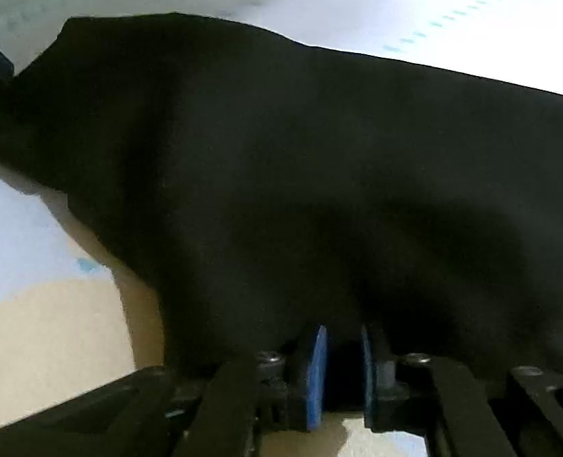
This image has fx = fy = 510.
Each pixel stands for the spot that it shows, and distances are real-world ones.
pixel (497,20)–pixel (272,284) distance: 30 centimetres
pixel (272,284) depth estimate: 15 centimetres
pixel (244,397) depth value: 8 centimetres
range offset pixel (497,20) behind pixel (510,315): 20 centimetres
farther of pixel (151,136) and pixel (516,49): pixel (516,49)
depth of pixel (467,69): 28 centimetres
